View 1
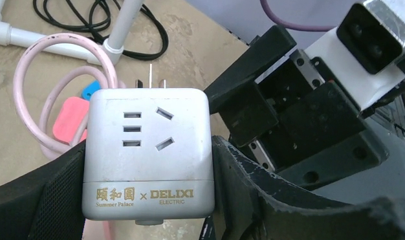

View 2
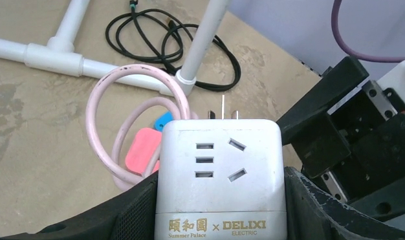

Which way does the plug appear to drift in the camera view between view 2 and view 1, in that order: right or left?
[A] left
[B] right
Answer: [A] left
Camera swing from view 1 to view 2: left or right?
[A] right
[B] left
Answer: [B] left
